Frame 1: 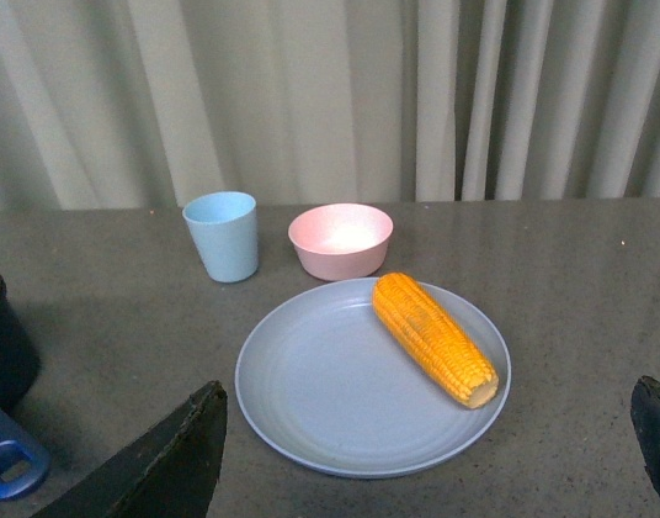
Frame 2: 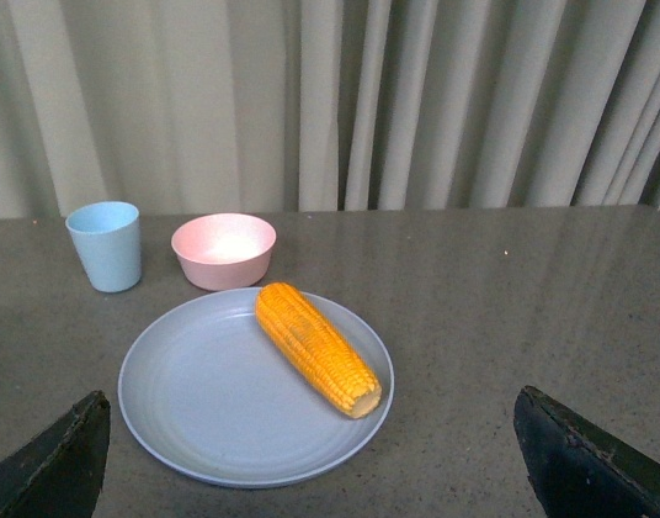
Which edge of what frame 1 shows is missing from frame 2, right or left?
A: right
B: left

B

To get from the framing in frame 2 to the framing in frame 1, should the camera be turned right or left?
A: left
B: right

A

